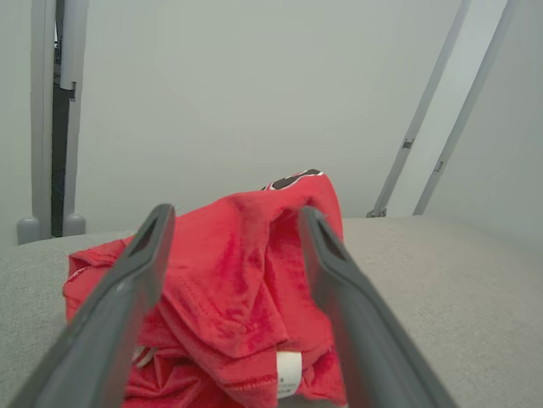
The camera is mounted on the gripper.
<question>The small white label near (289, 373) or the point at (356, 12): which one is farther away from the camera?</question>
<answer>point at (356, 12)</answer>
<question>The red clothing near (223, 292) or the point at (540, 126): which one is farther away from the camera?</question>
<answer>point at (540, 126)</answer>
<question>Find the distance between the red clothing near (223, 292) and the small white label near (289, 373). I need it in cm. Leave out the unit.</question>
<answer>6.1</answer>
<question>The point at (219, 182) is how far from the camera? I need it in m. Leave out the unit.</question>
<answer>0.795</answer>
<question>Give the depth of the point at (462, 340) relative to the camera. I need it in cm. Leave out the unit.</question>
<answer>36.8</answer>
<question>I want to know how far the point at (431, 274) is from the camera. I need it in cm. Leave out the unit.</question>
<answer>49.5</answer>
